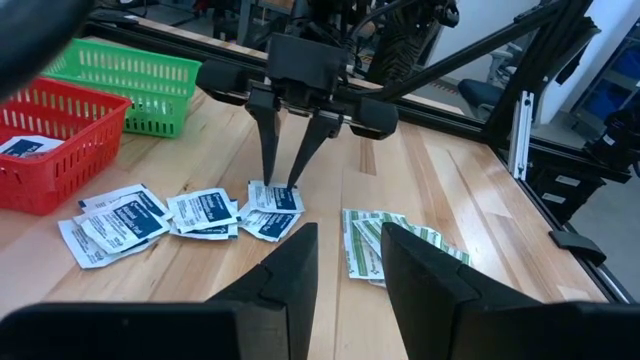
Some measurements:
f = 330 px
If the green basket at column 145, row 76 were shoved to the left across the picture, would it head toward the edge or the middle?
Answer: the edge
To turn away from the green basket at column 145, row 76, should the wrist camera pan left or right?
Answer: right
In a sideways sweep starting at the far left edge of the camera view, does the gripper line up with the small white packet at column 274, row 199 before or after its current spot?
Answer: before
